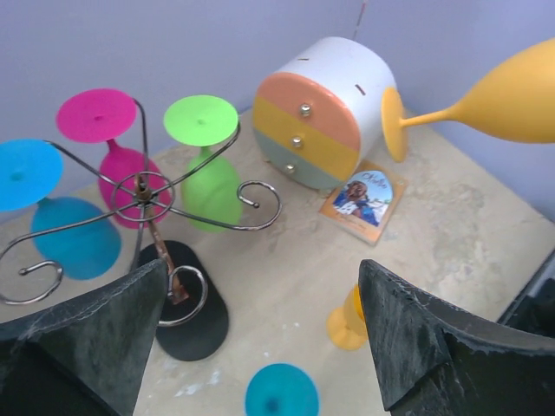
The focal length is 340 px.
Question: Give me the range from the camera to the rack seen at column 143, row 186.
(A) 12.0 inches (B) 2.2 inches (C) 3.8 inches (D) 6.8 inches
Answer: A

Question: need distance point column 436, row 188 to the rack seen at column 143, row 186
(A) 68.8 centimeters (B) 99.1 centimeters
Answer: A

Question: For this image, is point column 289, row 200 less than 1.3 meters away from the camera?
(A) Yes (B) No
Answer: A

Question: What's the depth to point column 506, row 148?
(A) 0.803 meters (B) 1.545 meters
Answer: A

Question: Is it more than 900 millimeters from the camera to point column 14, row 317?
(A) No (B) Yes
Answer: A

